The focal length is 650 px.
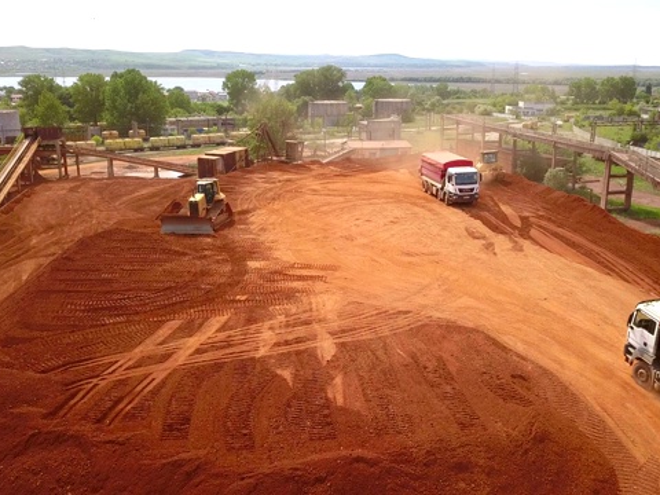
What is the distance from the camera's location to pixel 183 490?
1277 centimetres

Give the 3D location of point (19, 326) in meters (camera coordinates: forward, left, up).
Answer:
(20.38, 9.55, -2.44)

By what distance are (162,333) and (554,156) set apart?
39.6 m

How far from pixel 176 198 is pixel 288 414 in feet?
88.9

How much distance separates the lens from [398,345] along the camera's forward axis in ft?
65.8

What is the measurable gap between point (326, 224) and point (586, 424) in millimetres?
20830

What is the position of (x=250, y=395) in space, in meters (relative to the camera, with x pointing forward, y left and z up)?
(16.86, 2.04, -3.82)

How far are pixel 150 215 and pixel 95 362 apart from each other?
19.9 m

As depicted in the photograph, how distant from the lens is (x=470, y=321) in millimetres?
22471

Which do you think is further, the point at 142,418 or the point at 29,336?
the point at 29,336

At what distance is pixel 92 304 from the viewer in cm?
2276

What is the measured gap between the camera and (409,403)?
16.4 meters

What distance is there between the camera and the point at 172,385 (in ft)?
57.0

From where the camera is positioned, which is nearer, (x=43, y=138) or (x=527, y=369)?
(x=527, y=369)

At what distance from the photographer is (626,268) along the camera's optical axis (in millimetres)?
28551

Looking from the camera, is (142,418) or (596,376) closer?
(142,418)

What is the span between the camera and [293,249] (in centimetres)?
3050

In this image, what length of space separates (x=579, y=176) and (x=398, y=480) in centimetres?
4958

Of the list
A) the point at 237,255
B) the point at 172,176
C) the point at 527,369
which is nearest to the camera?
the point at 527,369

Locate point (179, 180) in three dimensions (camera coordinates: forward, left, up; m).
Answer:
(46.39, 10.64, 4.72)

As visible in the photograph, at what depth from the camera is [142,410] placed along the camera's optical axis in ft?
52.8

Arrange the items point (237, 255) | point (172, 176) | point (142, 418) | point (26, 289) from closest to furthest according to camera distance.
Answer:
point (142, 418) → point (26, 289) → point (237, 255) → point (172, 176)

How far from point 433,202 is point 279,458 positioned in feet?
89.7
